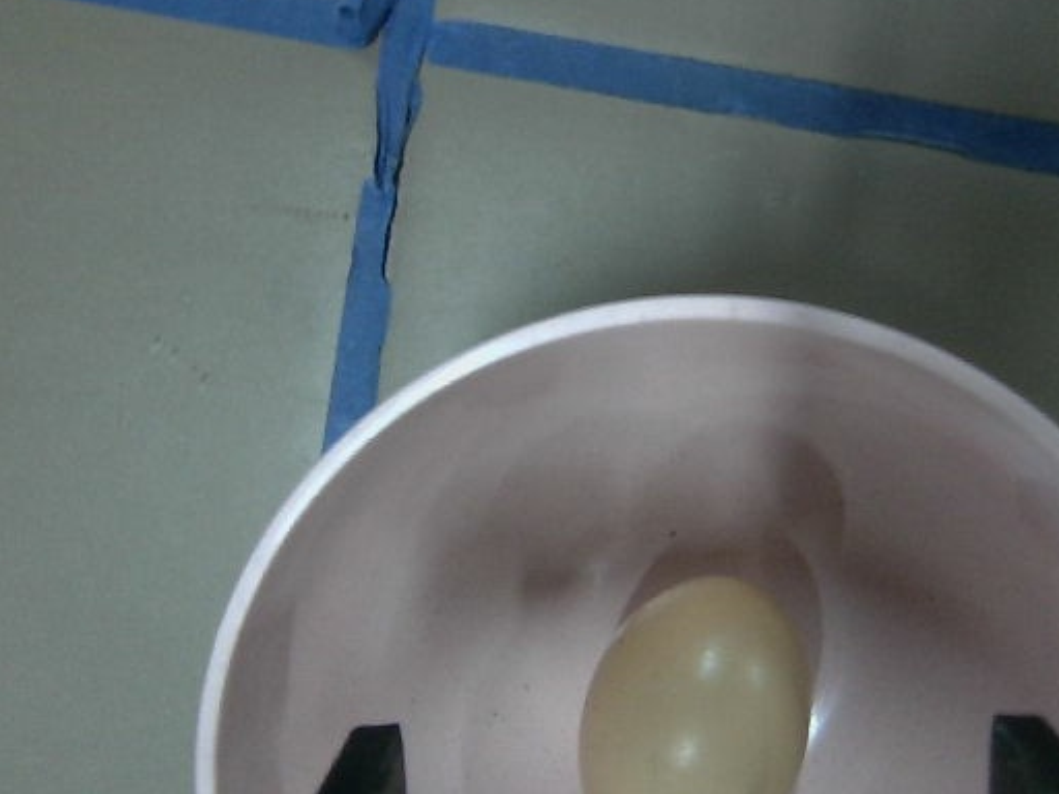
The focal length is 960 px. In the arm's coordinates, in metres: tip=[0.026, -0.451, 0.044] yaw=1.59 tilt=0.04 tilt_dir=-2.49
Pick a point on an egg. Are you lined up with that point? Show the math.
Egg: pixel (696, 710)
Spot straight below the gripper: (687, 717)
Gap right in the image ≈ 0.002 m
Gap up in the image ≈ 0.001 m
Image right, in the arm's axes = (cos(yaw), sin(yaw)) = (cos(1.59), sin(1.59)) = (-0.019, 1.000)
Image up, in the arm's axes = (-sin(yaw), cos(yaw)) = (-1.000, -0.019)
Move = gap right × image right + gap up × image up = 0.002 × (-0.019, 1.000) + 0.001 × (-1.000, -0.019) = (-0.001, 0.002) m
New position = tip + move = (0.026, -0.451) + (-0.001, 0.002) = (0.025, -0.449) m
Length of the move = √((-0.001)² + 0.002²) = 0.002 m
Lined up (within 0.02 m)? 0.002 < 0.02, so yes
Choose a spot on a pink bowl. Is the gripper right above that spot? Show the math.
Pink bowl: pixel (441, 584)
Spot straight below the gripper: (687, 717)
Gap right in the image ≈ -0.047 m
Gap up in the image ≈ 0.021 m
Image right, in the arm's axes = (cos(yaw), sin(yaw)) = (cos(1.59), sin(1.59)) = (-0.019, 1.000)
Image up, in the arm's axes = (-sin(yaw), cos(yaw)) = (-1.000, -0.019)
Move = gap right × image right + gap up × image up = -0.047 × (-0.019, 1.000) + 0.021 × (-1.000, -0.019) = (-0.020, -0.047) m
New position = tip + move = (0.026, -0.451) + (-0.020, -0.047) = (0.006, -0.498) m
Length of the move = √((-0.020)² + (-0.047)²) = 0.051 m
Lined up (within 0.02 m)? 0.051 ≥ 0.02, so no
